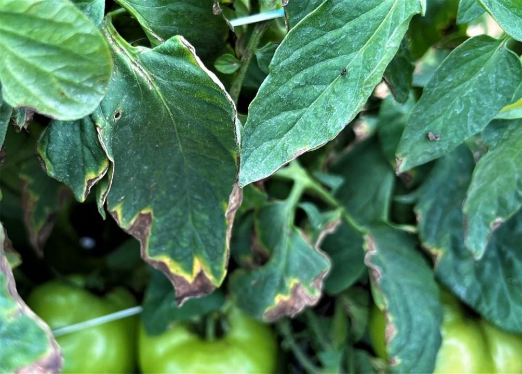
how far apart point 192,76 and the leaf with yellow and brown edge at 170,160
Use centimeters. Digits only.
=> 4.1
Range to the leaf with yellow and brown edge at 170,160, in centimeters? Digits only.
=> 28.5
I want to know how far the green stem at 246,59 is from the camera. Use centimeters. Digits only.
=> 27.9
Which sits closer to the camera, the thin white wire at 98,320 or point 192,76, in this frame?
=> point 192,76
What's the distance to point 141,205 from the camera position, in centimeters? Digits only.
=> 28.9
